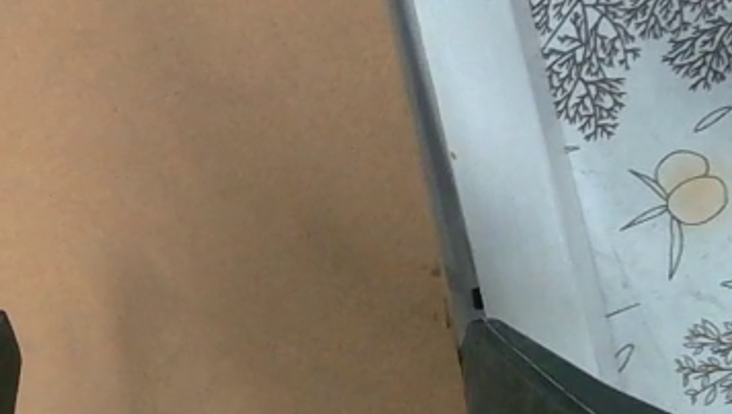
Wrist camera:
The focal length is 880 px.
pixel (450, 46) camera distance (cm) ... 19.2
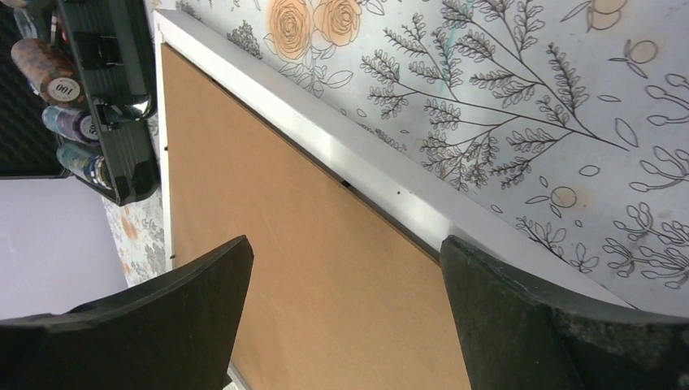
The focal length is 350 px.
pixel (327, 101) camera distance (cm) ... 20.7
